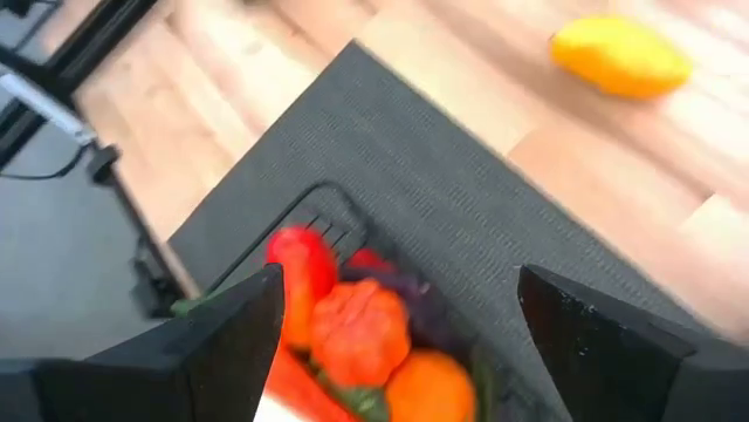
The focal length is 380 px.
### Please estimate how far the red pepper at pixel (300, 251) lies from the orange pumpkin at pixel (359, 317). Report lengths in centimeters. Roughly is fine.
I'd say 7 centimeters.

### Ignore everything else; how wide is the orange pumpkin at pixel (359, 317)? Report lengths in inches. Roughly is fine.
About 3 inches, judging by the image.

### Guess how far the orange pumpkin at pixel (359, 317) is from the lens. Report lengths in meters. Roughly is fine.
Approximately 0.27 meters.

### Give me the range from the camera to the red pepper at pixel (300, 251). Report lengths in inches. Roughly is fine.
It's roughly 12 inches from the lens.

